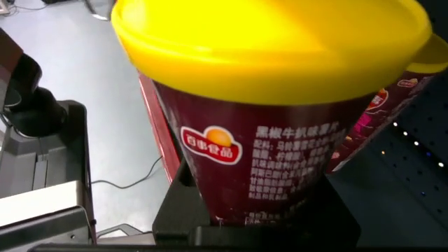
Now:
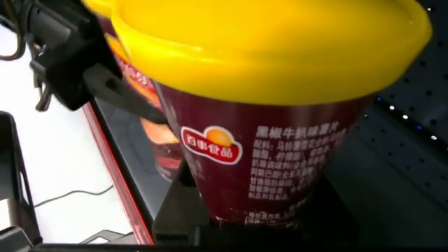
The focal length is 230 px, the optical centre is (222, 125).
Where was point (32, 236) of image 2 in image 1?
[89, 218]
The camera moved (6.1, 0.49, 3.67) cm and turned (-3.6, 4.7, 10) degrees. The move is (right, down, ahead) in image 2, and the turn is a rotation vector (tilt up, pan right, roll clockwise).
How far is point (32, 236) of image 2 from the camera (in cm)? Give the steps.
Same point in image 1: (89, 218)
Lens distortion: small
With the camera's turn undone = (89, 218) rotated by (3.6, -4.7, -10) degrees = (84, 229)
Shift in x = 84 − 32 = 52 px
Pixels from centre = 84 − 222 = -138 px
Depth = (focal length × move right − pixels from centre × move ahead) ÷ shift = (230 × 6.1 − (-138) × 3.67) ÷ 52 = (1403 − (-506.46)) ÷ 52 = 1909.46 ÷ 52 = 36.7 cm
